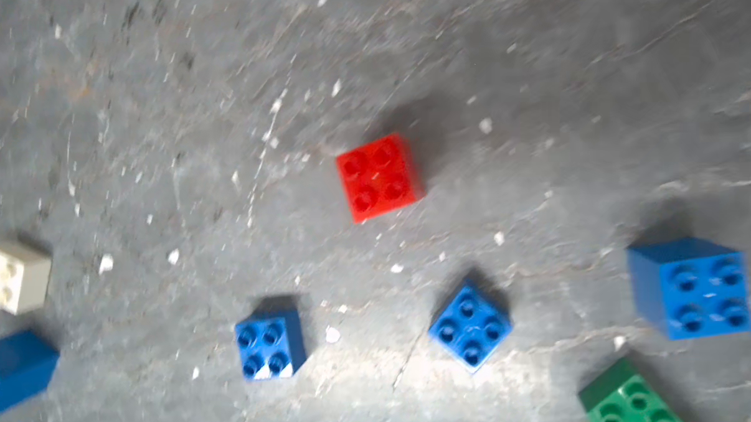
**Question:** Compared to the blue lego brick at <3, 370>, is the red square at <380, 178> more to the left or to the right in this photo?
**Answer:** right

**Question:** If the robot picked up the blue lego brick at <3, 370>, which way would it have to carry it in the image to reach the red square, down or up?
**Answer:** up

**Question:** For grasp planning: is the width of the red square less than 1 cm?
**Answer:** No.

